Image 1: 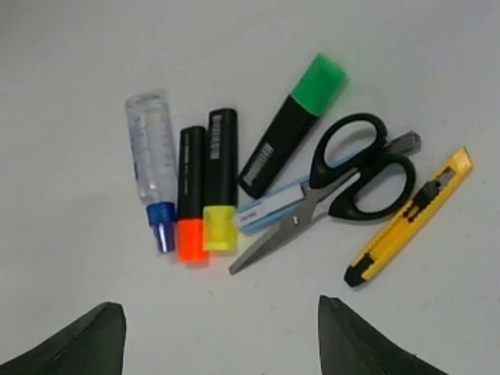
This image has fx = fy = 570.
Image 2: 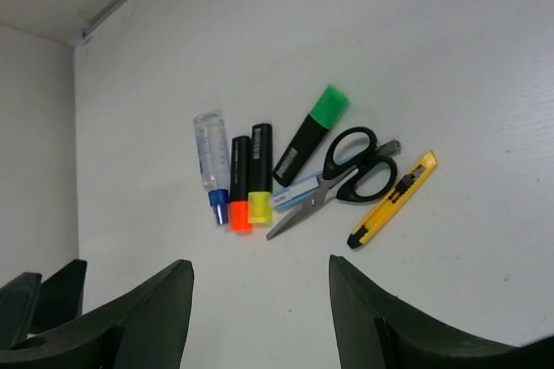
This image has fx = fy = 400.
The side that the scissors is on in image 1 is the right.
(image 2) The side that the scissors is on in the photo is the right.
